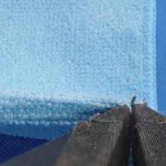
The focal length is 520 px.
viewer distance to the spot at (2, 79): 175 millimetres
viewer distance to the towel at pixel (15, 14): 184 millimetres
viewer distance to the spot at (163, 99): 195 millimetres
